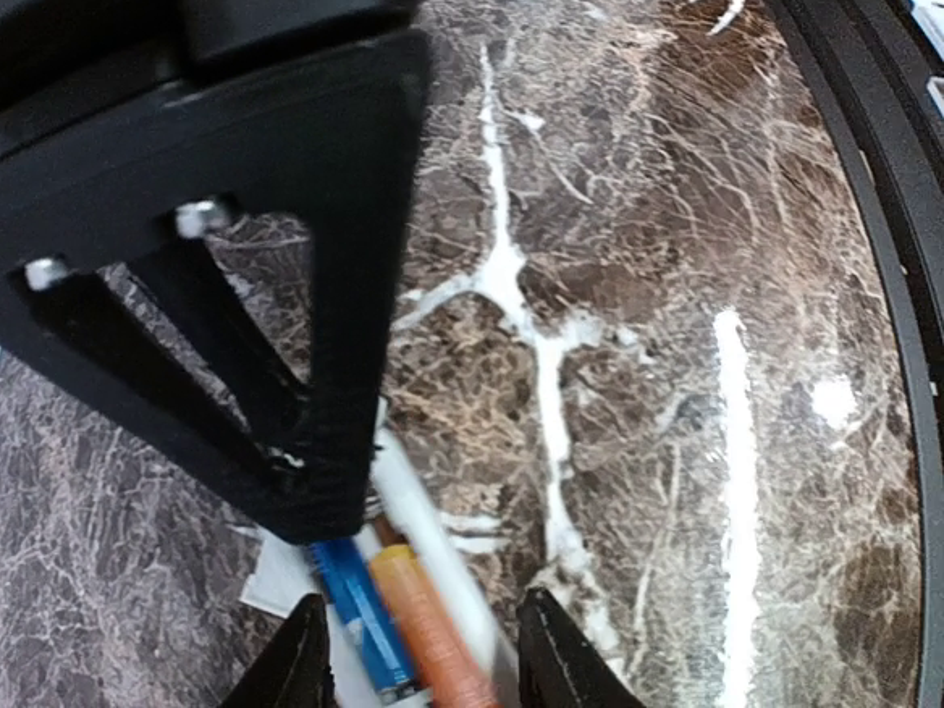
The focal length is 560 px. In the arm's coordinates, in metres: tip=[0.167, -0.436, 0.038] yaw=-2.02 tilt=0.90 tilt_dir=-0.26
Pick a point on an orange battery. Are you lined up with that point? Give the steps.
Orange battery: pixel (446, 666)
Spot straight below the gripper: (431, 614)
Offset right in the image ≈ 0.003 m
Offset up in the image ≈ -0.010 m
Image right, in the arm's axes = (cos(yaw), sin(yaw)) = (cos(-2.02), sin(-2.02)) = (-0.434, -0.901)
Image up, in the arm's axes = (-sin(yaw), cos(yaw)) = (0.901, -0.434)
Move = offset right × image right + offset up × image up = 0.003 × (-0.434, -0.901) + (-0.010) × (0.901, -0.434) = (-0.010, 0.002) m
New position = tip + move = (0.167, -0.436) + (-0.010, 0.002) = (0.157, -0.434) m
Length of the move = √((-0.010)² + 0.002²) = 0.010 m
Lined up (within 0.02 m)? 0.010 < 0.02, so yes
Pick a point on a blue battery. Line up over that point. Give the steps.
Blue battery: pixel (346, 579)
Spot straight below the gripper: (431, 614)
Offset right in the image ≈ -0.018 m
Offset up in the image ≈ 0.007 m
Image right, in the arm's axes = (cos(yaw), sin(yaw)) = (cos(-2.02), sin(-2.02)) = (-0.434, -0.901)
Image up, in the arm's axes = (-sin(yaw), cos(yaw)) = (0.901, -0.434)
Move = offset right × image right + offset up × image up = -0.018 × (-0.434, -0.901) + 0.007 × (0.901, -0.434) = (0.014, 0.013) m
New position = tip + move = (0.167, -0.436) + (0.014, 0.013) = (0.181, -0.423) m
Length of the move = √(0.014² + 0.013²) = 0.019 m
Lined up before the move (within 0.02 m)? 0.019 < 0.02, so yes
